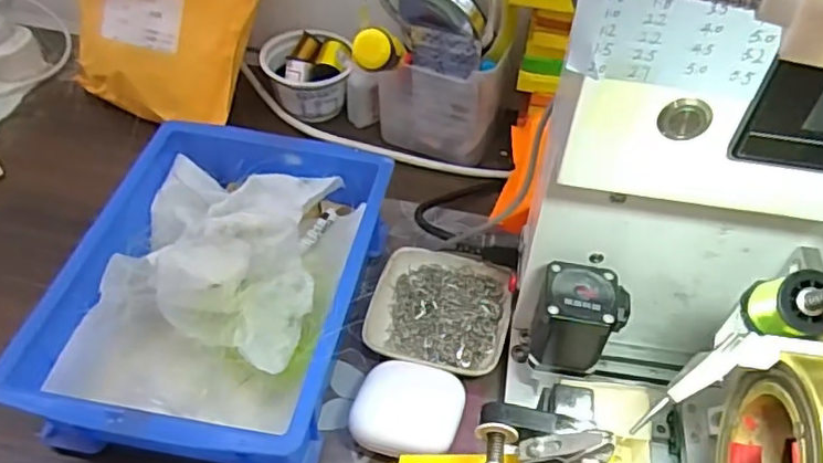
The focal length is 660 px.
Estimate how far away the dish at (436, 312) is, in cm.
47.5
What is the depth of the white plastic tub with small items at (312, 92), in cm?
60.3
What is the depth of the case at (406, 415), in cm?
42.4
